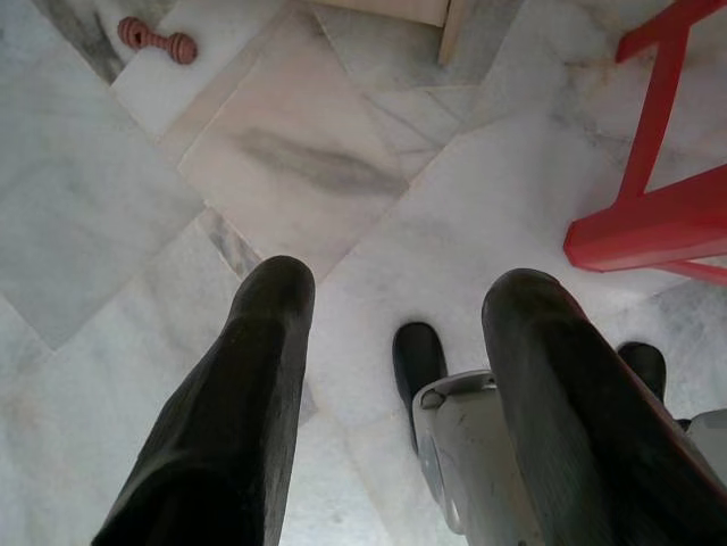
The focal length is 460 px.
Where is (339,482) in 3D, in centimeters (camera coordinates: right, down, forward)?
(-4.1, 29.6, 64.7)

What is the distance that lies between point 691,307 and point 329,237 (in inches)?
20.15

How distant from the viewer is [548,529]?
0.075 m

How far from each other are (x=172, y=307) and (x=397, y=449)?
0.379 metres

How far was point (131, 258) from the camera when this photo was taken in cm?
66.9

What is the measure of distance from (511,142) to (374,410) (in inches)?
16.59

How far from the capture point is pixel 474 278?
0.645 meters

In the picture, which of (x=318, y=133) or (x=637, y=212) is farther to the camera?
(x=318, y=133)

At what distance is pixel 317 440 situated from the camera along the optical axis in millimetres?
649

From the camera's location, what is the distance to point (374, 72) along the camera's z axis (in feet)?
2.152

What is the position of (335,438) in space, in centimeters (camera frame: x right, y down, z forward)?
(-4.5, 23.3, 64.8)

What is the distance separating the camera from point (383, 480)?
644 millimetres

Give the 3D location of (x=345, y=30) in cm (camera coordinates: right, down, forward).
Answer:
(-3.2, -34.6, 65.8)

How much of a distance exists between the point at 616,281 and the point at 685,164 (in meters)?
0.190

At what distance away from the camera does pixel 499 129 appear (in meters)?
0.649

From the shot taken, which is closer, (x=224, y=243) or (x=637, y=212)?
(x=637, y=212)

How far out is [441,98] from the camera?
652 millimetres

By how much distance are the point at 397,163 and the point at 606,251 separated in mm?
295

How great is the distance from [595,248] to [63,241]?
0.740 m

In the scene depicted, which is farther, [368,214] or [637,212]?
[368,214]

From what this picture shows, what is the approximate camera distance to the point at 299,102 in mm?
660
